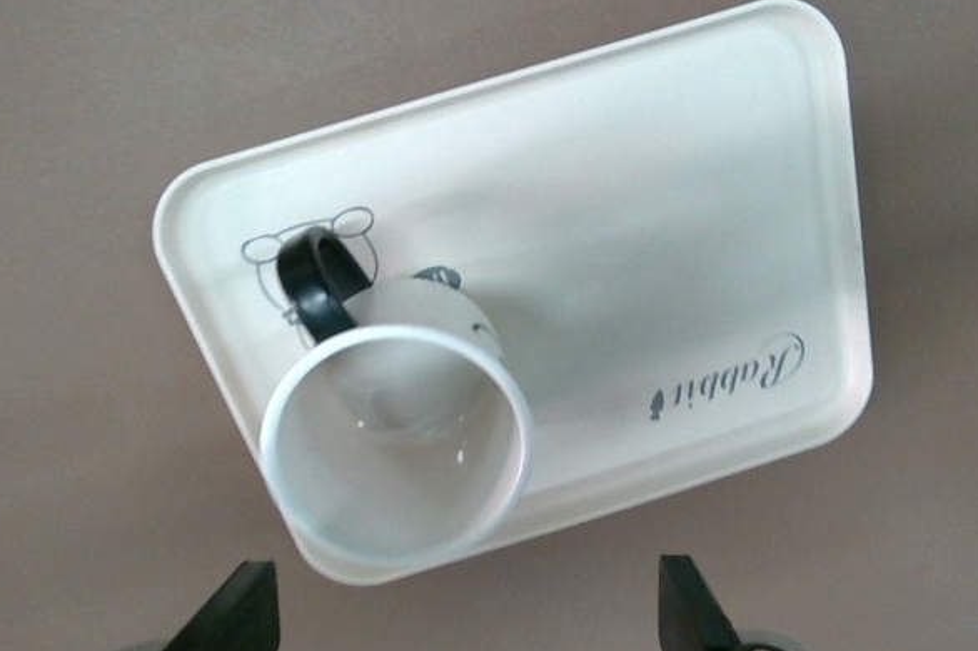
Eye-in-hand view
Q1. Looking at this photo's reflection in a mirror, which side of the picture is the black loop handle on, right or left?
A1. right

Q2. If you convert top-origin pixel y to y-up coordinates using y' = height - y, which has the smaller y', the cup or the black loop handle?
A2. the cup

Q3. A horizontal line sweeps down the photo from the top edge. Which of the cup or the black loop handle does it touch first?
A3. the black loop handle

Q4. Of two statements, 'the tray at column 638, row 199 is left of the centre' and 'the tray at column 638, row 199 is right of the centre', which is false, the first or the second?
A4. the first

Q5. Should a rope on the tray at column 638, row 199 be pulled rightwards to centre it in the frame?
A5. no

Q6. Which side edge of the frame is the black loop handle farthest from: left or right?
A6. right

